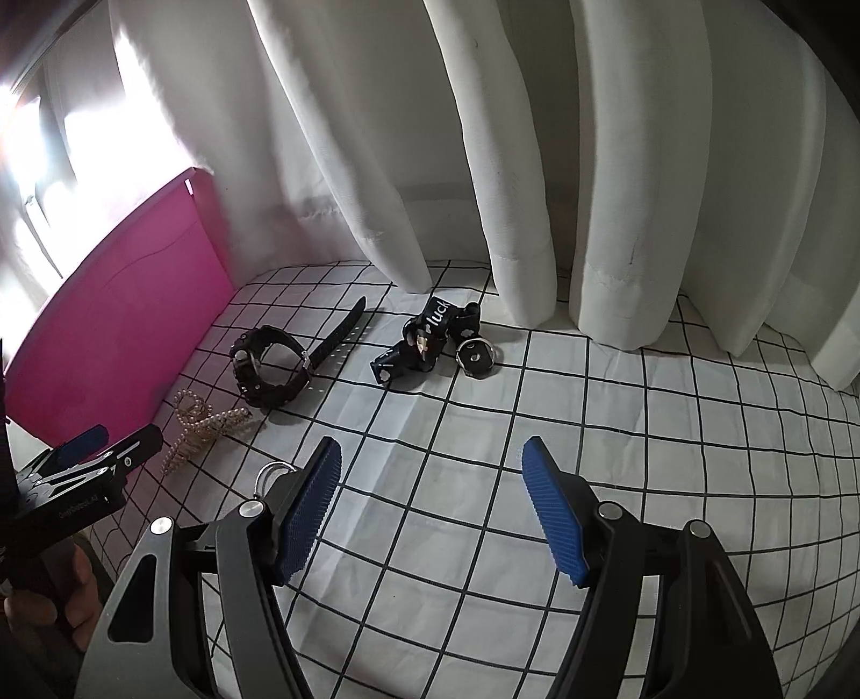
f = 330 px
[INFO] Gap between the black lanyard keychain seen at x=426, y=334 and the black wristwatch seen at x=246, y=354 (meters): 0.039
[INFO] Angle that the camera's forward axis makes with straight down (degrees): 42
